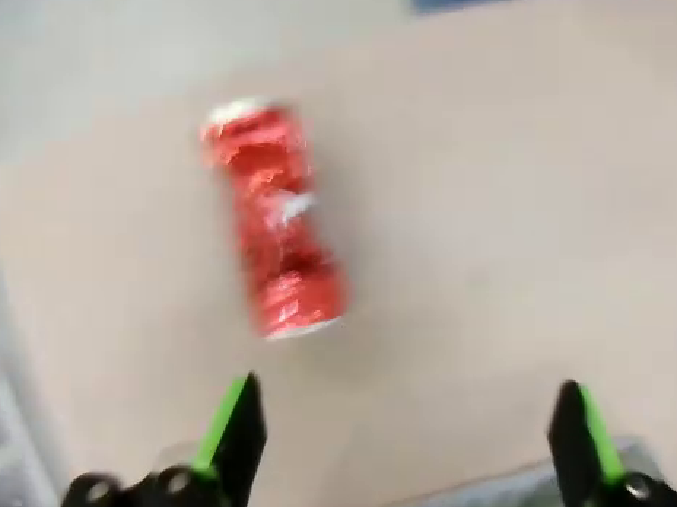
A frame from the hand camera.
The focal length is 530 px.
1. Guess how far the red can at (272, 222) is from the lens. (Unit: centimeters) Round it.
28 centimeters.
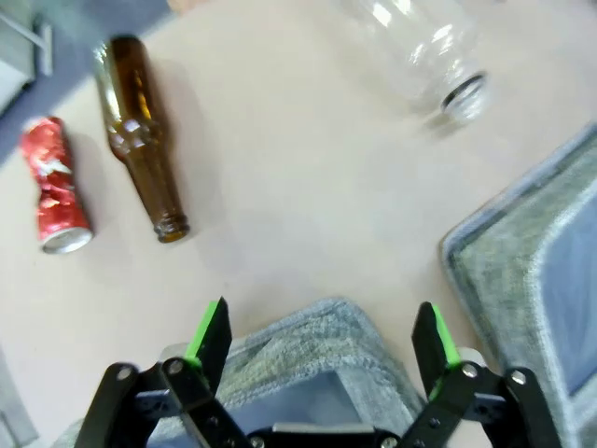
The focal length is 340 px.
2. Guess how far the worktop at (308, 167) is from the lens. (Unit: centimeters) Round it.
25 centimeters.
